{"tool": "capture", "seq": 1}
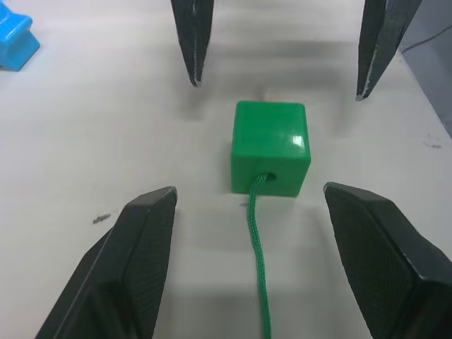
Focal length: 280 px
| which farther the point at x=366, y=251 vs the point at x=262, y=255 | The point at x=262, y=255. |
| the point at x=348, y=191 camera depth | 8 centimeters. |
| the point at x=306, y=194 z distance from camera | 12 centimeters. |
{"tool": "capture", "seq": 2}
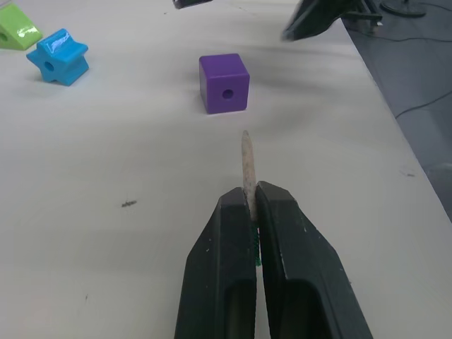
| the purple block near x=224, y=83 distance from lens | 18 centimeters. |
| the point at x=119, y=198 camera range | 14 centimeters. |
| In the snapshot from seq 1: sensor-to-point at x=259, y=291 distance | 10 centimeters. |
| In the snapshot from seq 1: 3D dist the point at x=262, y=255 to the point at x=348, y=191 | 4 centimeters. |
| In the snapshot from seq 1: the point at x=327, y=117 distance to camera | 14 centimeters. |
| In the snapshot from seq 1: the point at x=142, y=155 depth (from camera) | 13 centimeters. |
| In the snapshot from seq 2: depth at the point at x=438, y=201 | 15 centimeters. |
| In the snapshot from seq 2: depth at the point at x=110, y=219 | 13 centimeters. |
